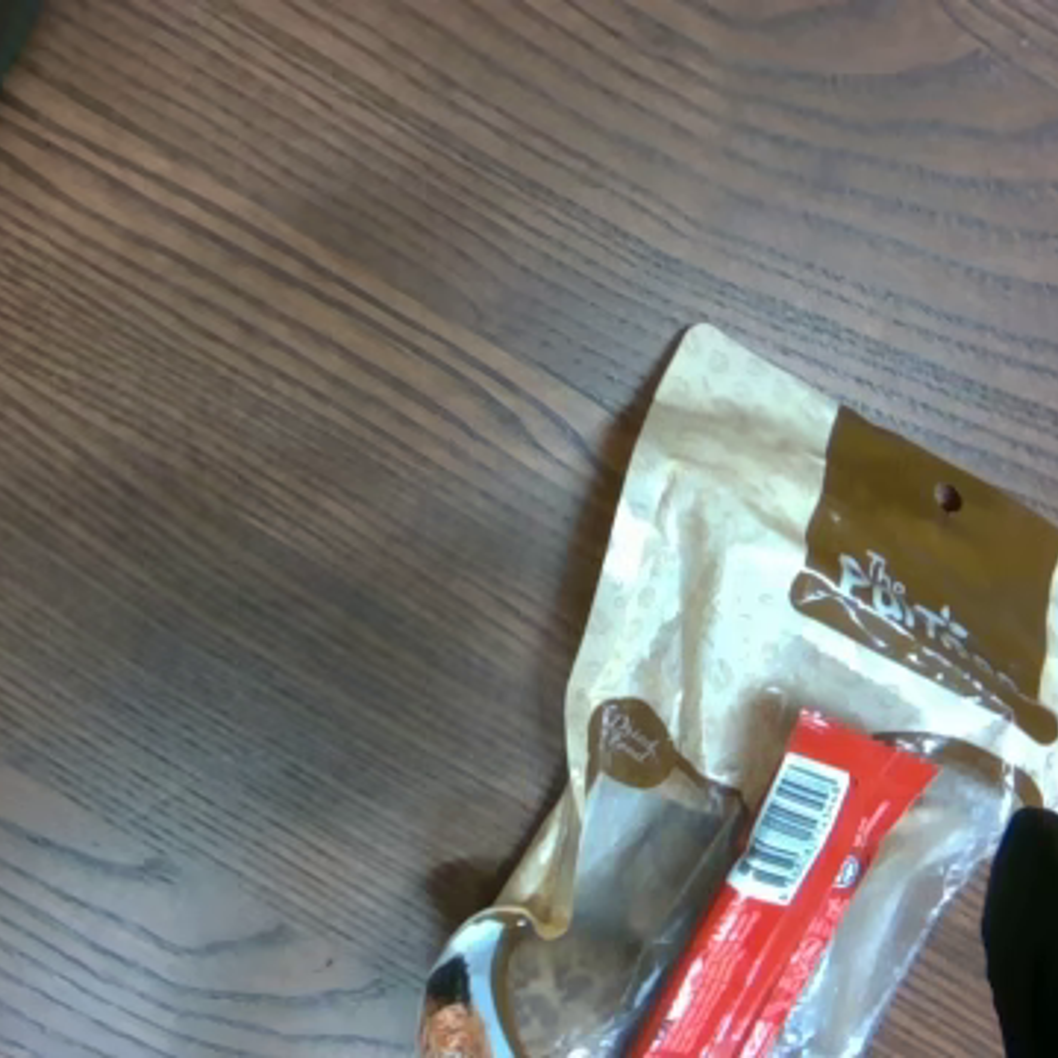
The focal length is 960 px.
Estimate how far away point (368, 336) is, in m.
0.24
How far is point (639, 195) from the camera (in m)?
0.24
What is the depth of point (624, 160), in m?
0.24
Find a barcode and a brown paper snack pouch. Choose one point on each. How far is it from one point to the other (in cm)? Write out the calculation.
Barcode: at (809, 789), depth ≈ 20.3 cm
Brown paper snack pouch: at (833, 583), depth ≈ 21.2 cm
Difference in the image plane ≈ 4.4 cm
Depth difference = 21.2 - 20.3 = 0.9 cm
Total distance = √(difference in the image plane² + depth difference²) = √(4.4² + 0.9²) = 4.5 cm
